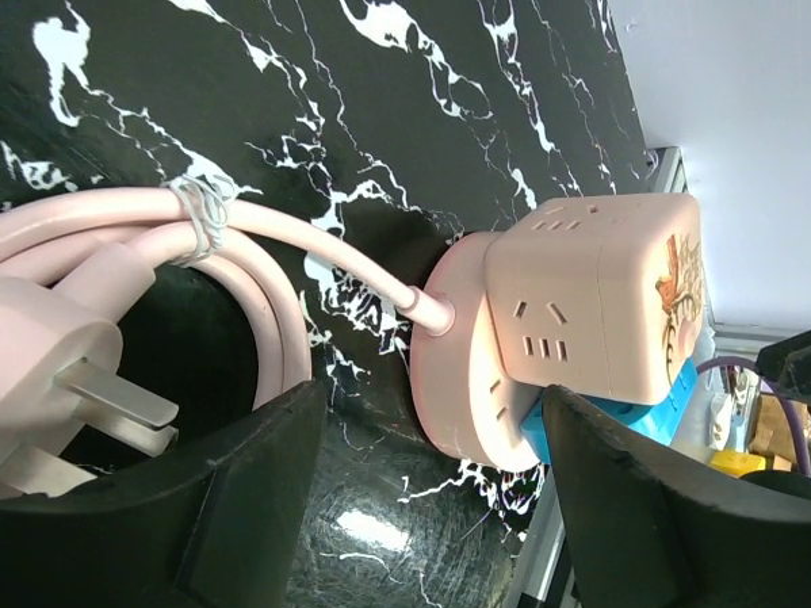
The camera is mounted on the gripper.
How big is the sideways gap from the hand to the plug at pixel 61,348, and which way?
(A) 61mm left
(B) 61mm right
(A)
